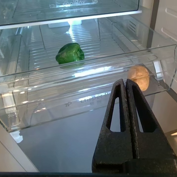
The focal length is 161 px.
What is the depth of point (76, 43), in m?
0.526
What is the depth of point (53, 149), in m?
0.728
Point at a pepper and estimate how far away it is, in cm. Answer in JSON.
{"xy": [69, 53], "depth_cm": 50.7}
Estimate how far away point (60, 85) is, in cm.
34.7
